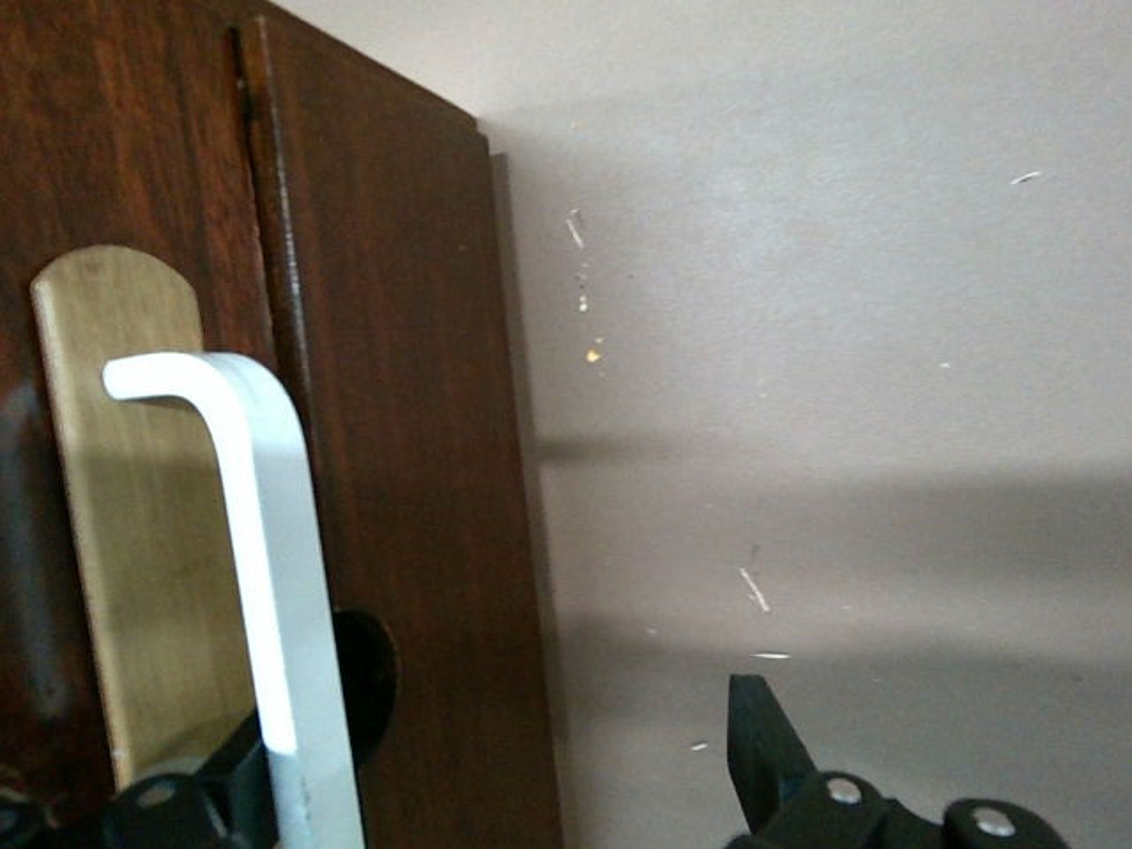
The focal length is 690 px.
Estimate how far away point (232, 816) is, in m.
0.113
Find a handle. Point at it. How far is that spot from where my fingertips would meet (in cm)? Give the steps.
Where the fingertips would meet: pixel (528, 691), depth ~ 16.4 cm
Handle: pixel (244, 407), depth ~ 11.9 cm
Ahead = object depth - fingertip depth = 11.9 - 16.4 = -4.5 cm
Right of the fingertips ~ -4.7 cm
Down from the fingertips ~ -6.6 cm
Distance = sqrt(ahead**2 + right**2 + down**2) = sqrt((-4.5)**2 + (-4.7)**2 + (-6.6)**2) = 9.3 cm
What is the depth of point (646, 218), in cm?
23.6
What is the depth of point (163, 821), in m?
0.099
